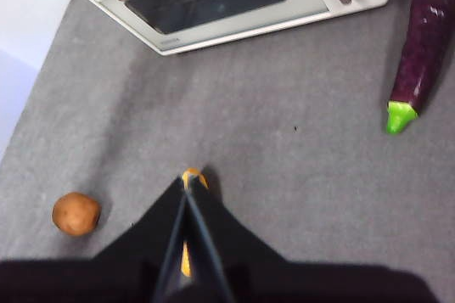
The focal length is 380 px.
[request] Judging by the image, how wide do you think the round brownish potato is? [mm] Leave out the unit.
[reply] 72
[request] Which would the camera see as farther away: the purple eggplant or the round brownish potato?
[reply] round brownish potato
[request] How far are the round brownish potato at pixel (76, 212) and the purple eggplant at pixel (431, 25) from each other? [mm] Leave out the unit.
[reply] 513
